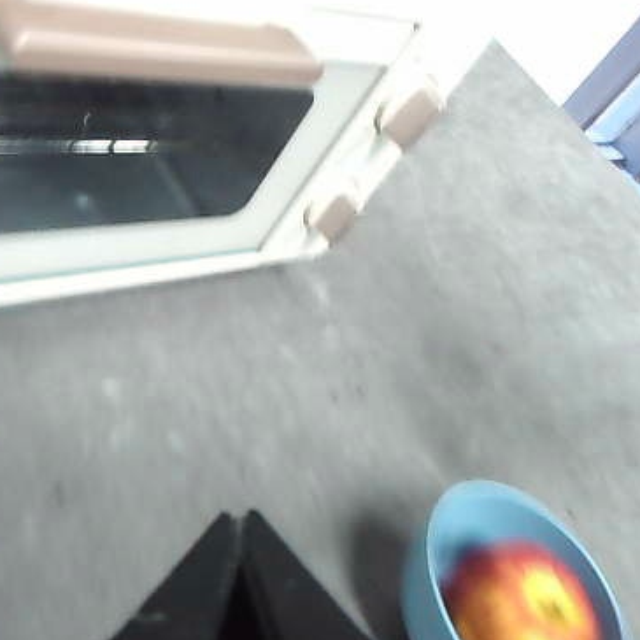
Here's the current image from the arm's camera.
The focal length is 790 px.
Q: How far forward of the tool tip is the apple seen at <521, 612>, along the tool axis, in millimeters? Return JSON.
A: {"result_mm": 211}
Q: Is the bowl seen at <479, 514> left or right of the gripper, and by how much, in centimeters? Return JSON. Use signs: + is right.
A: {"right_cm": 13.0}
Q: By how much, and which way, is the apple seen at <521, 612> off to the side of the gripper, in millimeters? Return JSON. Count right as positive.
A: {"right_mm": 134}
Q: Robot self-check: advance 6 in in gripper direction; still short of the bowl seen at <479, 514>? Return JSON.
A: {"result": true}
